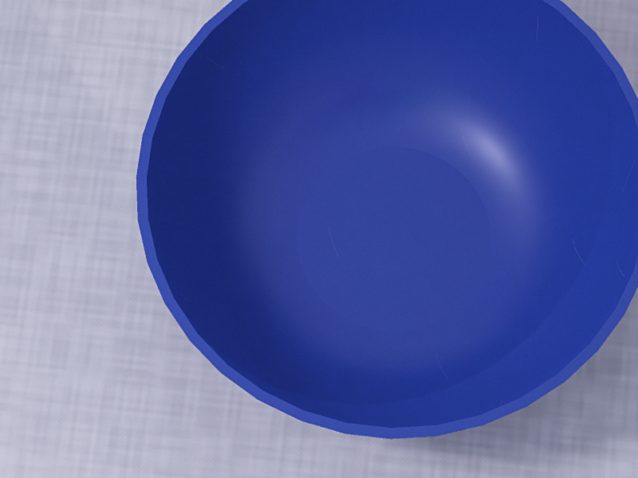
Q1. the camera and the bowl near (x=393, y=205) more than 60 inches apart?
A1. No

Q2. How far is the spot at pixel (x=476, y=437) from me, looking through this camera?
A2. 28.4 inches

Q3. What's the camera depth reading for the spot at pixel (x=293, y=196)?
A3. 29.2 inches

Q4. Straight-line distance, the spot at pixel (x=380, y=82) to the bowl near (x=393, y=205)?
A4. 1.5 inches

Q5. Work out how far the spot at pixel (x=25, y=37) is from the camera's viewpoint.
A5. 30.1 inches

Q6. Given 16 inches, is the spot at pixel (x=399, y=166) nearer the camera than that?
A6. No

